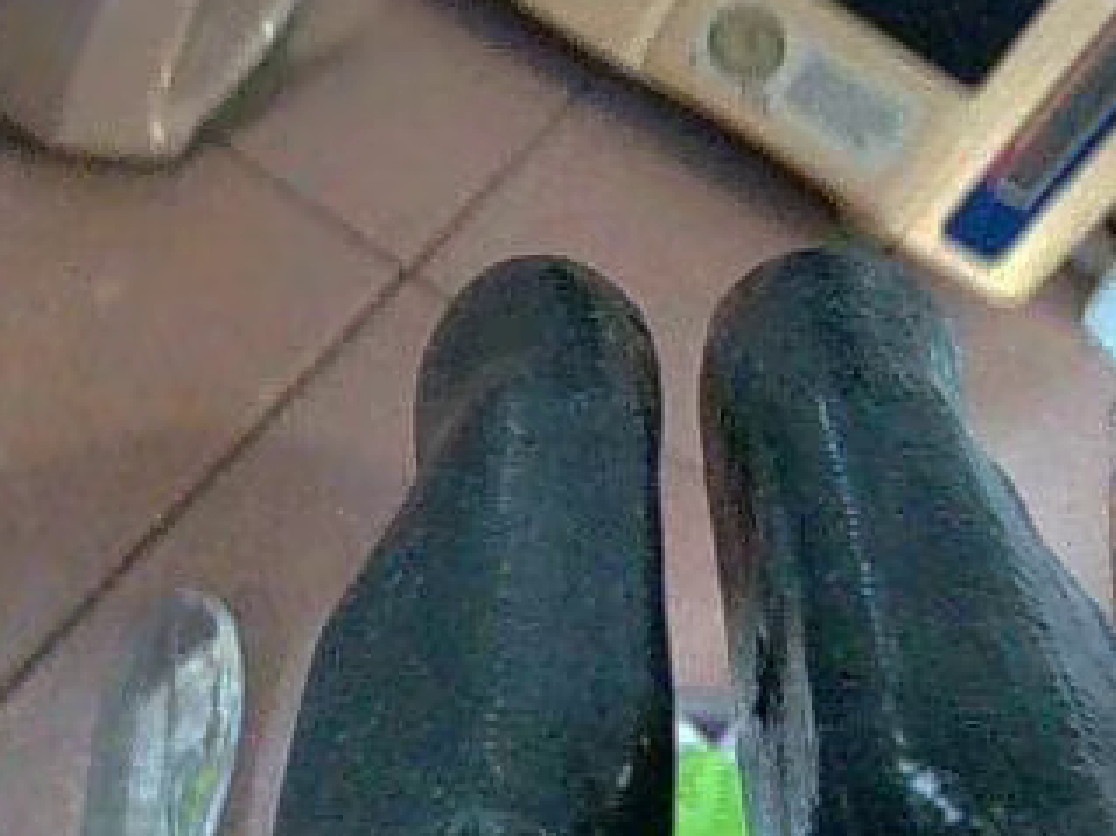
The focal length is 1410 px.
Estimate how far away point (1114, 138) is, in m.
0.338
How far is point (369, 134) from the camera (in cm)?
32.2
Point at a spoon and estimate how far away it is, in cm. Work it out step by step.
Location: (155, 736)
Edges: (92, 761), (225, 790)
Span in pixels = √((225 - 92)² + (790 - 761)²) = 136 px
Actual span ≈ 1.8 cm
Distance from the camera = focal length × actual span / span in pixels = 1410 × 1.8 / 136 = 18.7 cm
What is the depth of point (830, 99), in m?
0.351
